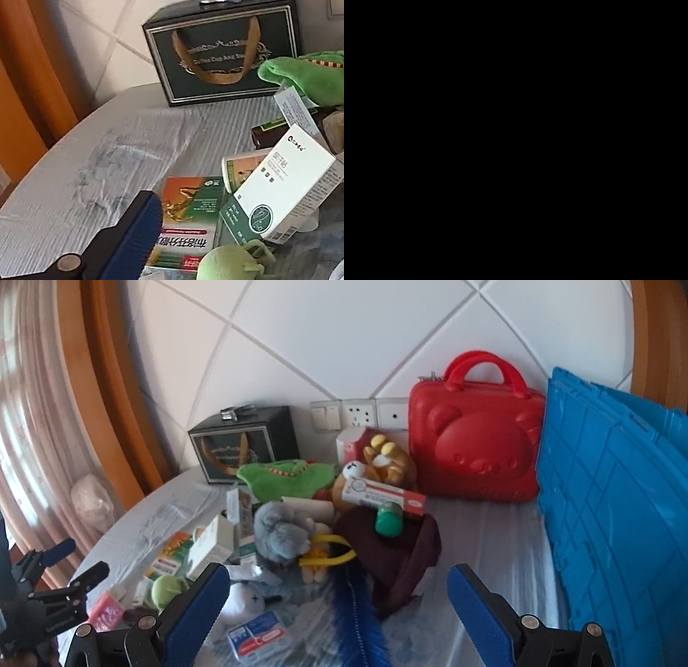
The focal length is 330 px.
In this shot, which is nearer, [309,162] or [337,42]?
[309,162]

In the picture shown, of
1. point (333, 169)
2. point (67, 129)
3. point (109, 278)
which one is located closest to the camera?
point (109, 278)

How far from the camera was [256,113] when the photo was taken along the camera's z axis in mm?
555

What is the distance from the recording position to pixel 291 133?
338 millimetres

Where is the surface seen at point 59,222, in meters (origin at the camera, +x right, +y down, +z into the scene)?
(-0.190, 0.133, 0.506)

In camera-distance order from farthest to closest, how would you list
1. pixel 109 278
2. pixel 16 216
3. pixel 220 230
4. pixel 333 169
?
pixel 16 216 → pixel 220 230 → pixel 333 169 → pixel 109 278

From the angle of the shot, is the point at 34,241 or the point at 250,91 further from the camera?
the point at 250,91

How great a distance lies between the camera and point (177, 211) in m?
0.412

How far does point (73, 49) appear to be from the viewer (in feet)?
2.624

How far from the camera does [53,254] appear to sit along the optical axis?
1.496ft

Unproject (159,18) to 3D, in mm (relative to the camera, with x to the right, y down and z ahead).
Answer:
(-30, -216, 566)

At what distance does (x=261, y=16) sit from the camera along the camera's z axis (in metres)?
0.488

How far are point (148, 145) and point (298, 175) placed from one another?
0.324 m

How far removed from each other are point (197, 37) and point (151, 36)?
0.285ft

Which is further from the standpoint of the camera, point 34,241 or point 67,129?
point 67,129

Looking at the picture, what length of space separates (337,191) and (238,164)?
0.127 meters

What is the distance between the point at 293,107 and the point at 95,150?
0.402 meters

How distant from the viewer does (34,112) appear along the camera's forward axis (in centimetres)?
80.4

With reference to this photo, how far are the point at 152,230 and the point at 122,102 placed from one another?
669 mm

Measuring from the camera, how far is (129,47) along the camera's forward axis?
0.746m

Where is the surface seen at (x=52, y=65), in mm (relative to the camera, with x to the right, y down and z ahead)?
(-288, -163, 722)

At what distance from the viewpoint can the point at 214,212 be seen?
391 millimetres

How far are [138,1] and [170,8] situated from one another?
9.8 cm
